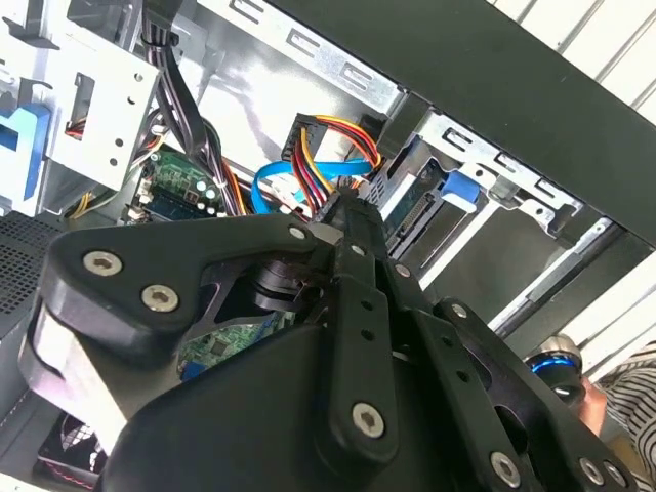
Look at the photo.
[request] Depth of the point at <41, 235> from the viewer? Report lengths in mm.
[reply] 321 mm
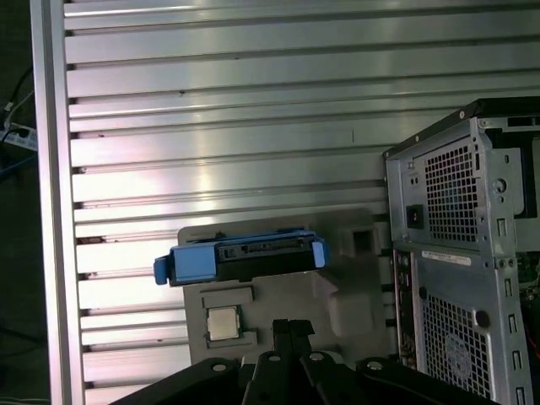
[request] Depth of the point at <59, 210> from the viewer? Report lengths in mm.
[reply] 377 mm
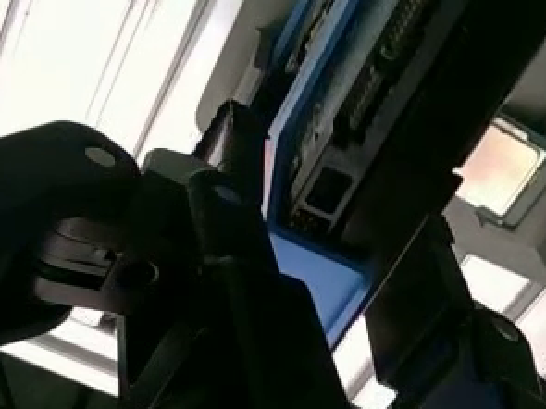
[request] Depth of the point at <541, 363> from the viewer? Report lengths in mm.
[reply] 345 mm
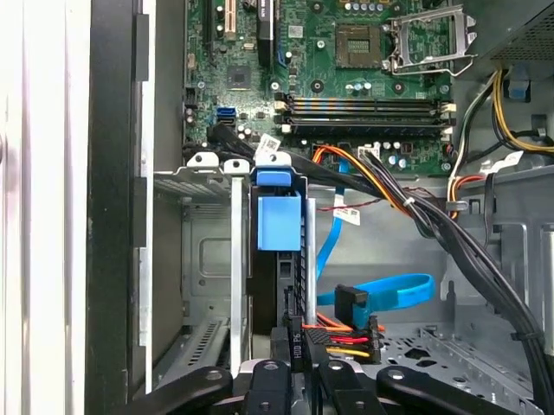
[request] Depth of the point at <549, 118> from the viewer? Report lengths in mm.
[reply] 326 mm
